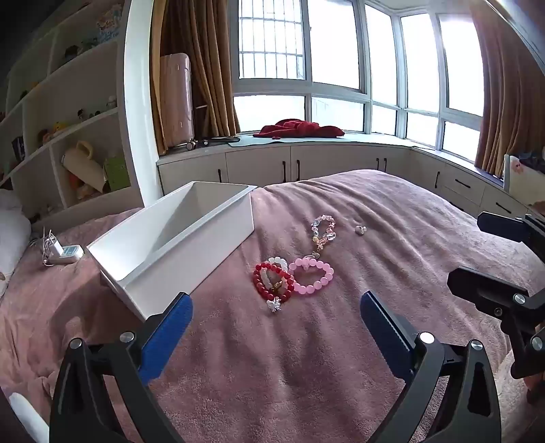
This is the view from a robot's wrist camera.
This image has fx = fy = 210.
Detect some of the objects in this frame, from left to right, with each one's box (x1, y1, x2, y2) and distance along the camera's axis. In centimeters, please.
1. white rectangular box: [87, 182, 255, 320]; 23.4 cm
2. green box: [104, 156, 130, 191]; 55.8 cm
3. pink suitcase: [160, 53, 194, 148]; 91.2 cm
4. red cloth: [253, 119, 345, 138]; 131.1 cm
5. red bead bracelet: [253, 261, 295, 306]; 28.4 cm
6. white bead bracelet: [260, 257, 288, 294]; 34.2 cm
7. pink bead bracelet: [289, 257, 334, 295]; 33.3 cm
8. multicolored crystal bracelet: [311, 215, 336, 259]; 38.8 cm

